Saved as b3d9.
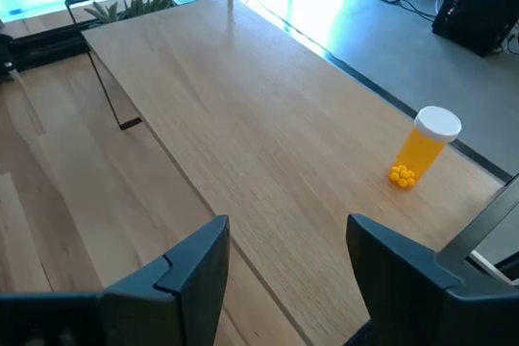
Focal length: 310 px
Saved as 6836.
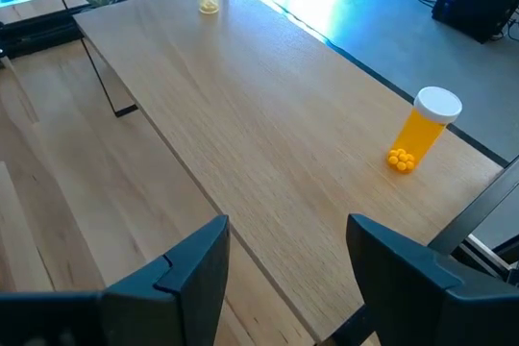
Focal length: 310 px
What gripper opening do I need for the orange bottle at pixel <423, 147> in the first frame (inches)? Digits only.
0.9
